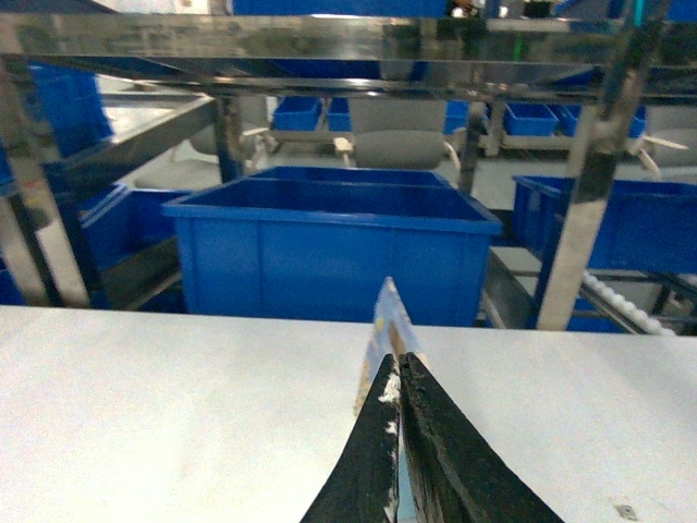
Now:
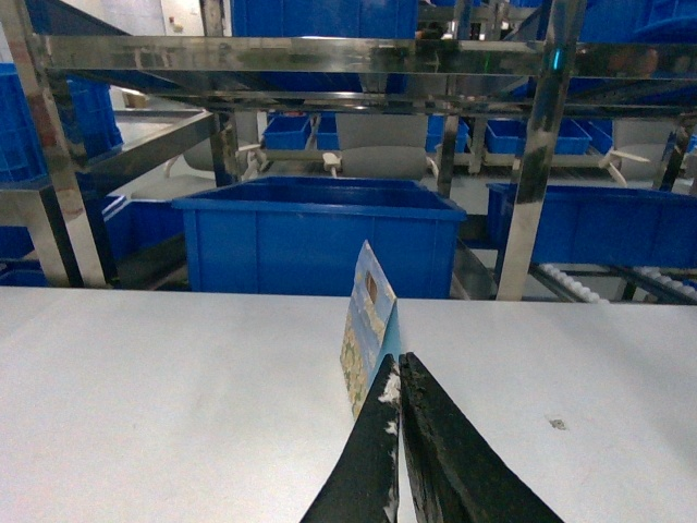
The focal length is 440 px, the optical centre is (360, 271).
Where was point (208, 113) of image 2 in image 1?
[211, 98]
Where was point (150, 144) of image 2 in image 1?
[146, 134]
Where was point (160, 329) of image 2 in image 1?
[145, 363]
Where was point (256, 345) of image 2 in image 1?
[256, 388]
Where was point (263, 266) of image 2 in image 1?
[266, 282]
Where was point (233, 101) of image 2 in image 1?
[238, 87]
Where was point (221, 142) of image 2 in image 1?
[225, 128]
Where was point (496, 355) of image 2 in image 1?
[541, 406]
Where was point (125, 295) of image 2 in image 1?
[109, 317]
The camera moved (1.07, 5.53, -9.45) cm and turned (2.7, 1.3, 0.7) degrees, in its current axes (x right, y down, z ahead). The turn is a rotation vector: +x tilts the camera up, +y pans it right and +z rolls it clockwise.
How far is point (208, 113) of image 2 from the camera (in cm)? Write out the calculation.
In image 1: (211, 98)
Lens distortion: small
Without the rotation = (211, 98) rotated by (-2.7, -1.3, -0.7) degrees = (200, 122)
Shift in y = 122 - 113 = 9 px, too small to triangulate
Estimated depth: about 117.1 cm
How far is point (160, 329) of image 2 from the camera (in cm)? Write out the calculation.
In image 1: (145, 363)
Lens distortion: small
Without the rotation = (145, 363) rotated by (-2.7, -1.3, -0.7) degrees = (131, 389)
Shift in y = 389 - 329 = 60 px
Pixels from centre = 389 - 271 = 118 px
Depth = (focal length * move down - pixels from centre * move ahead) / shift = (440 * 5.53 - 118 * (-9.45)) / 60 = (2433.2 - (-1115.1)) / 60 = 3548.3 / 60 = 59.1 cm
